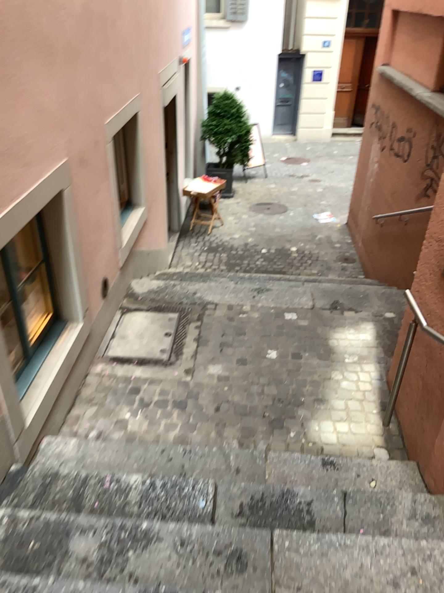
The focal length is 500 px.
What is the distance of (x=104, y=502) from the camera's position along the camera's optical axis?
2234 millimetres

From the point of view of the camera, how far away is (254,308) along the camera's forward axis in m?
4.39

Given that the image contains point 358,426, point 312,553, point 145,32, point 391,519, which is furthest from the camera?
point 145,32

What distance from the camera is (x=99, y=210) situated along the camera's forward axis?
11.9ft

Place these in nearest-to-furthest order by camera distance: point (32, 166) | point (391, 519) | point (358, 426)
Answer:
point (391, 519), point (32, 166), point (358, 426)

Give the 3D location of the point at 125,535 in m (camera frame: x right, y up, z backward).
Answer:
(-0.38, -0.97, -1.97)

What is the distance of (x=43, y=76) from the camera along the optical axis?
2512mm

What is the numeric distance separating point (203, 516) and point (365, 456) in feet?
3.62

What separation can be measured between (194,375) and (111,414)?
0.68m

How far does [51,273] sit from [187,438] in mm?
1335

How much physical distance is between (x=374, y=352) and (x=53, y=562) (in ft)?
9.00

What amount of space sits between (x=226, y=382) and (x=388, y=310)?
174cm

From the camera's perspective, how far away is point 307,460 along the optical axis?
2688 mm

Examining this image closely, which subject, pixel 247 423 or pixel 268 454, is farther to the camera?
pixel 247 423

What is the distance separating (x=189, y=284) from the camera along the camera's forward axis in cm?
475

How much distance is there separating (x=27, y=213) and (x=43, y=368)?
0.90 metres

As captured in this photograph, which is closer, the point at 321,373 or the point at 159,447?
the point at 159,447

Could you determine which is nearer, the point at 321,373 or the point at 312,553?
the point at 312,553

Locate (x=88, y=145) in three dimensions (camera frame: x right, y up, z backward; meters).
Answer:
(-0.89, 0.96, -3.31)

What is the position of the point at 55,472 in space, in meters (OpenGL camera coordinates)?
(-0.82, -0.90, -2.46)

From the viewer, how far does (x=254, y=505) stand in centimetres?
226

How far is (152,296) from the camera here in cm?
453

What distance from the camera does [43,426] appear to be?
110 inches
